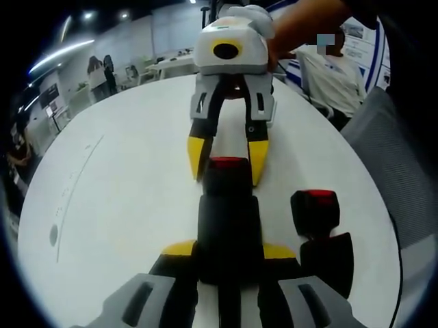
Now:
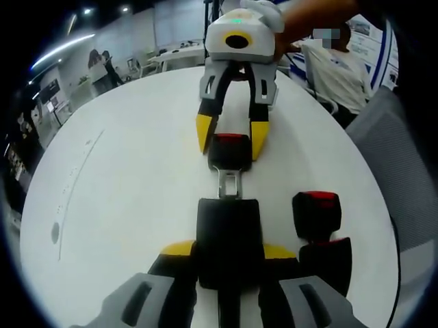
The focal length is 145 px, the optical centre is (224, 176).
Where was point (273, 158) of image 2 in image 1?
[270, 161]
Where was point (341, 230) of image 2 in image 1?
[340, 226]
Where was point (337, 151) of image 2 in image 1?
[332, 152]
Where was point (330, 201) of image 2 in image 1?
[328, 198]
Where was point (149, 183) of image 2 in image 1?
[149, 185]
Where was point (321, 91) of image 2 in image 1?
[317, 97]
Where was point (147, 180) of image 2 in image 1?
[147, 183]
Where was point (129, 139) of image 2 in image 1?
[129, 143]
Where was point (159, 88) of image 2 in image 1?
[157, 95]
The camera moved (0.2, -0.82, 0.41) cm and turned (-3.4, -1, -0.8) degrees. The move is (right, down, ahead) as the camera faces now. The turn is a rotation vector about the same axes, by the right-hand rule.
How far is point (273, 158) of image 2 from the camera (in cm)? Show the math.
In image 1: (270, 161)
Lens distortion: small
Without the rotation = (270, 161) rotated by (3.4, 1, 0.8) degrees = (273, 153)
Disparity in y = 153 − 158 = -5 px, too small to triangulate
Depth by eye ≈ 18.9 cm
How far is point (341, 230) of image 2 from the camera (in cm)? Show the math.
In image 1: (340, 226)
Lens distortion: too large to triangulate
Depth by eye ≈ 12.6 cm
